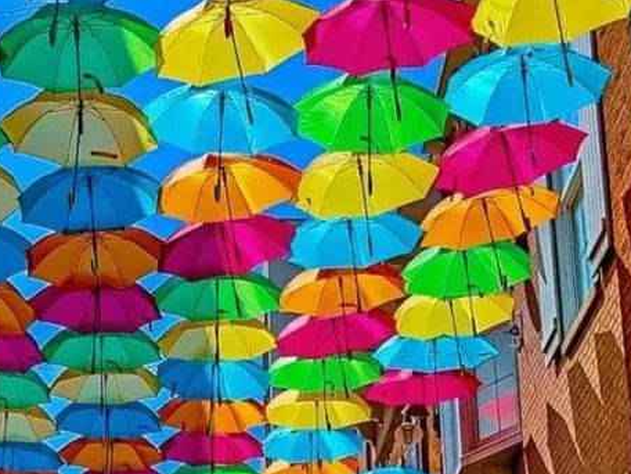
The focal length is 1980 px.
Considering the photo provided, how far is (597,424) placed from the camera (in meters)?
20.2

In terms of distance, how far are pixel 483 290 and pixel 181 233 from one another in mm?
3123

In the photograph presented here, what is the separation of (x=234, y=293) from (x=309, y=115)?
3.83 meters

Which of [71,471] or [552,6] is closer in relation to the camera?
[552,6]

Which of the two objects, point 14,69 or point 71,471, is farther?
point 71,471

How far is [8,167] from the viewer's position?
30217 mm

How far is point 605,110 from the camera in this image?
19044 mm

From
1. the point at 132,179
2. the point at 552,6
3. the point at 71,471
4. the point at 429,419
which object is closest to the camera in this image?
the point at 552,6

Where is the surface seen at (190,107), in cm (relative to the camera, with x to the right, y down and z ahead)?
(-107, -110, 1682)

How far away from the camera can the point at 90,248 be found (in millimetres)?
19152

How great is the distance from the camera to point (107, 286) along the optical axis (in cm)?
1937

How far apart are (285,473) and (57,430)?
3557 mm

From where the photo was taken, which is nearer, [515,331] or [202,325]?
[202,325]

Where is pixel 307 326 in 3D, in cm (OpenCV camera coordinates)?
(-8, 95, 2110)

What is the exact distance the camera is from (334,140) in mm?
16642

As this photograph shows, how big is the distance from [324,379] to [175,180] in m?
5.39

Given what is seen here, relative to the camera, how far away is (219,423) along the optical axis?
81.0 ft

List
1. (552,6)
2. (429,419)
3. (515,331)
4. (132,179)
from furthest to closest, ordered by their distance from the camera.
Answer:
(429,419)
(515,331)
(132,179)
(552,6)

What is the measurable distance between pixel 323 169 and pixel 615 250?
305cm

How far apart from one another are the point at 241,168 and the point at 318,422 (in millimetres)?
6560

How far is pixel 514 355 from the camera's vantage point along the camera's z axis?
84.5ft

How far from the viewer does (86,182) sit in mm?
17969

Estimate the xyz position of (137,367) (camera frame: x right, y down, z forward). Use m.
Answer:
(-1.98, 1.46, 22.05)
